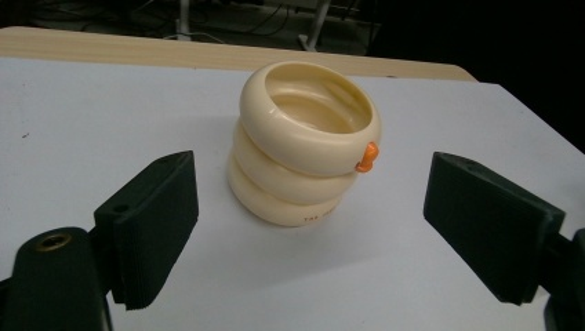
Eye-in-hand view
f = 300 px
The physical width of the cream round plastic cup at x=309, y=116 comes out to 4 inches.
